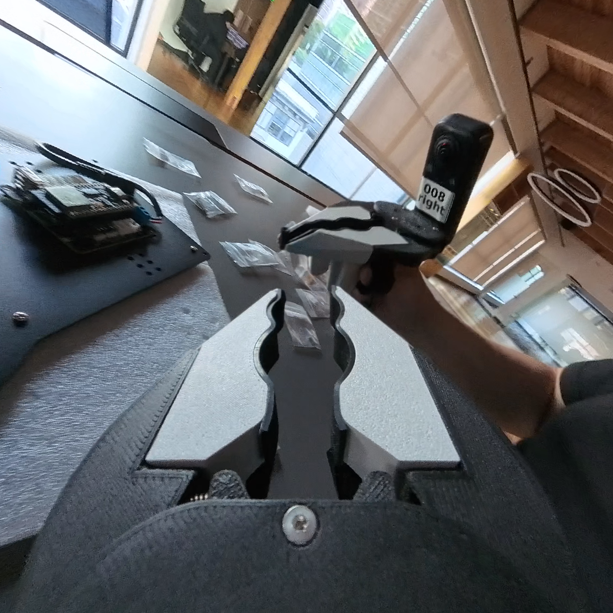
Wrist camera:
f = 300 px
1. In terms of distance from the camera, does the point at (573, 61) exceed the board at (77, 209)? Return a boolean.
True
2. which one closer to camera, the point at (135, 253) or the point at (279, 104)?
The point at (135, 253).
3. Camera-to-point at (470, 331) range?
~34.6 cm.
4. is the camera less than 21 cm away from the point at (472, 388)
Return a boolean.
False
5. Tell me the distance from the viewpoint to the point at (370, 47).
~345.2 cm.
